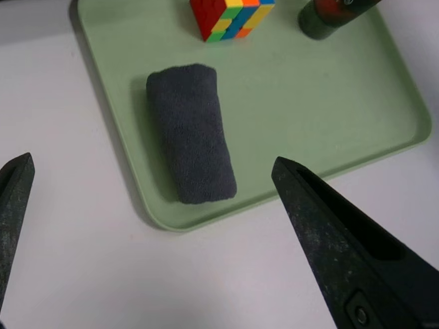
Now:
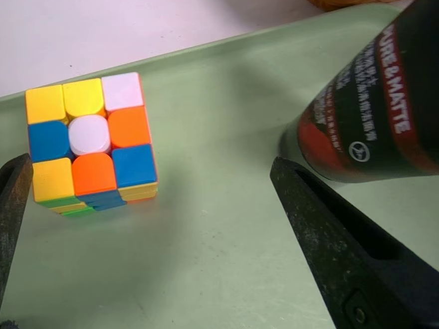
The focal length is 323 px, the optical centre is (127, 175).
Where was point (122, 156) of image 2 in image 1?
out of view
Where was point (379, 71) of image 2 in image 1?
out of view
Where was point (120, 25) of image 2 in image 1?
out of view
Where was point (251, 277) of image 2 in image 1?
[292, 75]
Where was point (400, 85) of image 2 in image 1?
out of view
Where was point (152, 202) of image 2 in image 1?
[244, 38]
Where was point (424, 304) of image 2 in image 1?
on the gripper
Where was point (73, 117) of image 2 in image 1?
out of view
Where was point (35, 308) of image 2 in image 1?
hidden
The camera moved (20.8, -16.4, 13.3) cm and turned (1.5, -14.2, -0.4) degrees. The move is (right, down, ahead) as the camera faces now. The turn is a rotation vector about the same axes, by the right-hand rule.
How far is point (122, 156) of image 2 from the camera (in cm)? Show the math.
In image 1: out of view, so can't triangulate
Depth ~ 14.4 cm
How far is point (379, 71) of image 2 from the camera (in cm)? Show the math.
In image 1: out of view, so can't triangulate
Depth ~ 12.6 cm
